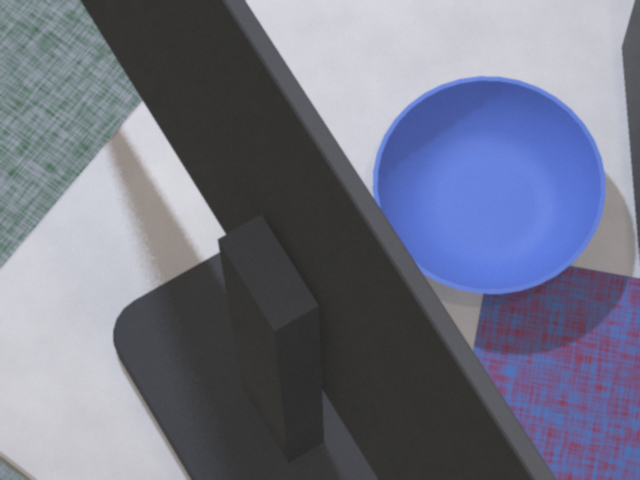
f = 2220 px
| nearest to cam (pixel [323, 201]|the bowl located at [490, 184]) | pixel [323, 201] |
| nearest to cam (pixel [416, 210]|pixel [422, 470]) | pixel [422, 470] |
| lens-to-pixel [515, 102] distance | 139 cm |
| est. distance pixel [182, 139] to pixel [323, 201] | 31 cm |
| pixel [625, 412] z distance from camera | 135 cm |
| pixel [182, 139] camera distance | 122 cm |
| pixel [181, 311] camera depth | 136 cm |
